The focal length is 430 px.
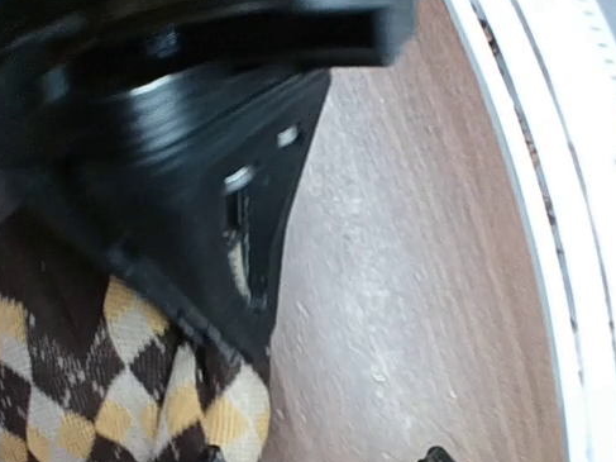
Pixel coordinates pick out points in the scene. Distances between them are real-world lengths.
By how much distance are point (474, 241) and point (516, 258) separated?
0.077 feet

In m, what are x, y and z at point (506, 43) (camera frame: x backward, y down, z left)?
(-0.181, -0.093, -0.097)

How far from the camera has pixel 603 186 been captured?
0.607 feet

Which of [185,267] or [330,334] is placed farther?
[330,334]

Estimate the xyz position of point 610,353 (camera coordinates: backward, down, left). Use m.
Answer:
(-0.176, 0.062, -0.157)

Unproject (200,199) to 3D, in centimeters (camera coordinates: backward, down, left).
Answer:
(-6.5, -0.5, 1.7)

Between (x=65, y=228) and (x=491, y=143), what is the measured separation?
0.16 metres

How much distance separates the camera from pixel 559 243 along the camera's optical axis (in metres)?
0.17

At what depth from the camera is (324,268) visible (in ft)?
0.48

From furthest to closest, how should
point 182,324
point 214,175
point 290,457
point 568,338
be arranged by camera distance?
1. point 568,338
2. point 290,457
3. point 182,324
4. point 214,175

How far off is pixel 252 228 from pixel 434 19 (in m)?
0.14

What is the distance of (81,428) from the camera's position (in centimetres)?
11.8

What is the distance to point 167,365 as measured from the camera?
0.12 meters

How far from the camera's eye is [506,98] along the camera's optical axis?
176 millimetres

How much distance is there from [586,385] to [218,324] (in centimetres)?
18.4

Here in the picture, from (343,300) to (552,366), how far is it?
10.8 centimetres

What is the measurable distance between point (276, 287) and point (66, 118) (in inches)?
3.13

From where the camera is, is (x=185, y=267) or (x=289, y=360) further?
(x=289, y=360)

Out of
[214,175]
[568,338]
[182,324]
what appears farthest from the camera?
[568,338]

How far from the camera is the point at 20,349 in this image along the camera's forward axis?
0.12 metres

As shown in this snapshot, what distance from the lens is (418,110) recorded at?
164mm

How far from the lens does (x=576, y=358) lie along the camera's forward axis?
0.17 metres
